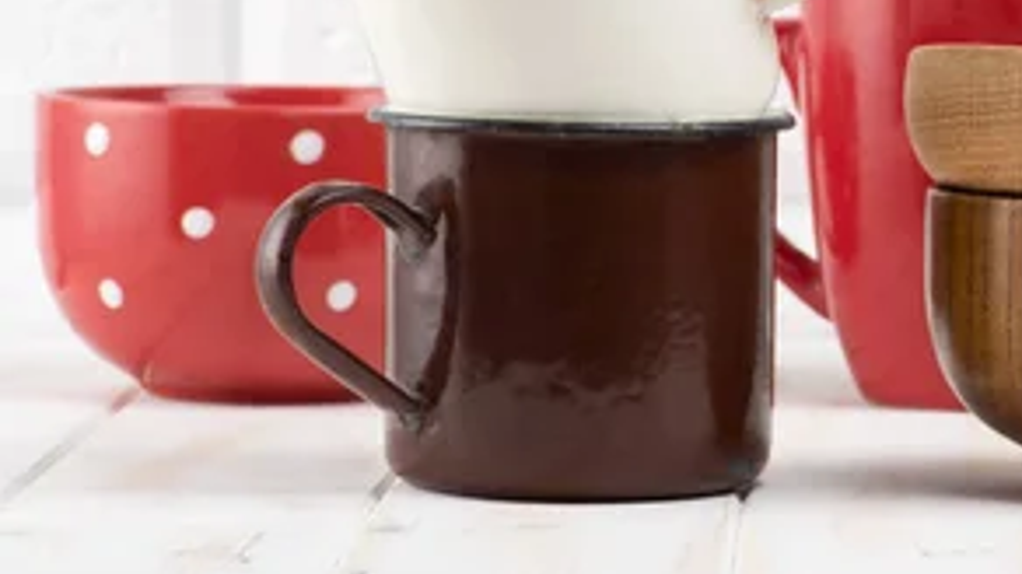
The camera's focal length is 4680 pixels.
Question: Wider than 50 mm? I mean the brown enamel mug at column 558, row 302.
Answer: yes

